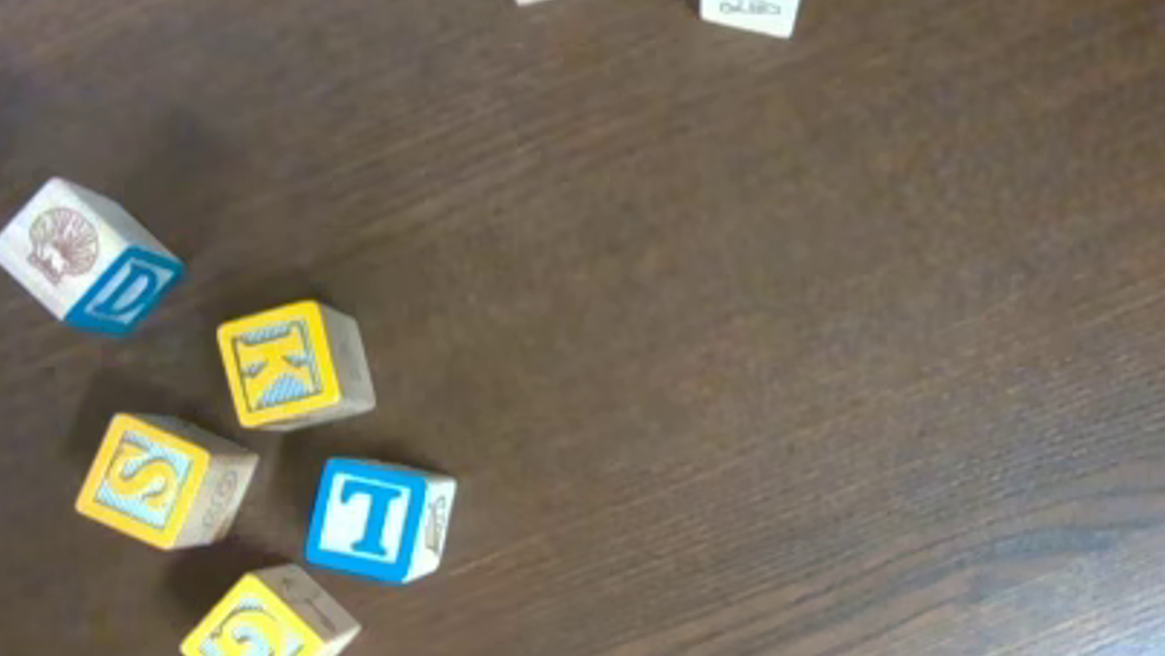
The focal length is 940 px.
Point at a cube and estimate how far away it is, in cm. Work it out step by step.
Location: (166, 481)
Endpoints: (142, 538), (190, 426)
Size in the image = sqrt((190 - 142)^2 + (538 - 426)^2) = 122 px
Real size: about 3.4 cm
Depth = focal length * real size / size in the image = 940 * 3.4 / 122 = 26.2 cm
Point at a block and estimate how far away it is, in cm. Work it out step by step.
Location: (96, 267)
Endpoints: (45, 304), (128, 216)
Size in the image = sqrt((128 - 45)^2 + (304 - 216)^2) = 121 px
Real size: about 3.4 cm
Depth = focal length * real size / size in the image = 940 * 3.4 / 121 = 26.4 cm
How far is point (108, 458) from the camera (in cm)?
26.5
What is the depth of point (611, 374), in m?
0.30
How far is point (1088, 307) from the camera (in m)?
0.30
